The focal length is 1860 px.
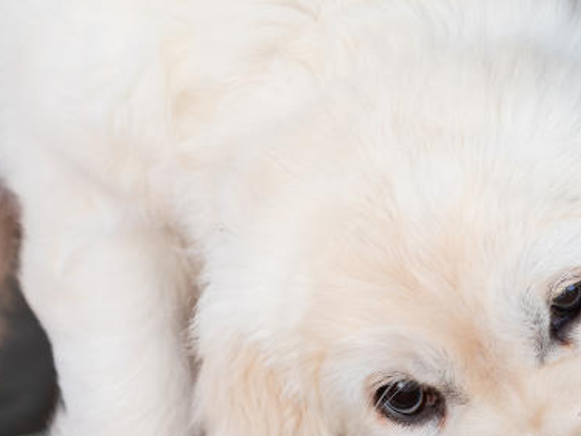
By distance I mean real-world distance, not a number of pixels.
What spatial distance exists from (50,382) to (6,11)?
221 centimetres

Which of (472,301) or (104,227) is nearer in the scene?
(472,301)

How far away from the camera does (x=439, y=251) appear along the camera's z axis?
4.92ft

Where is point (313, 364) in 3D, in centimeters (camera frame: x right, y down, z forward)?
(2, 12, 158)

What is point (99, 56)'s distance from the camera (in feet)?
6.02

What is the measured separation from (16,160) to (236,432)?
46 cm

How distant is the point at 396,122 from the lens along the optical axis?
5.21 ft

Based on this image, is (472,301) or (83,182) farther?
(83,182)

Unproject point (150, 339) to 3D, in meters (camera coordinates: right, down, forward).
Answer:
(-0.14, 0.13, 1.93)

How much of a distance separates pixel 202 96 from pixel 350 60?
0.52 ft

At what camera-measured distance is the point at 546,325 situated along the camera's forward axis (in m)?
1.53

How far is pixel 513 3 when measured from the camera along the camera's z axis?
1.77 meters

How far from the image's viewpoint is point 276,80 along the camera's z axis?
174 cm

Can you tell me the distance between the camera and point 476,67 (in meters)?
1.63

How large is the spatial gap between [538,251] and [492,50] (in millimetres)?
240

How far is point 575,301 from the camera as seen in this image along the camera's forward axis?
61.6 inches

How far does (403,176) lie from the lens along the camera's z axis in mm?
1541

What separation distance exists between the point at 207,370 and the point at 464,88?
0.34 meters

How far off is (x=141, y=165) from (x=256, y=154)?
0.67 feet

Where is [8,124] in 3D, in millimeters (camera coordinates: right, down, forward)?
(-297, -99, 1989)

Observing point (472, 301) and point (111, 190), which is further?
point (111, 190)
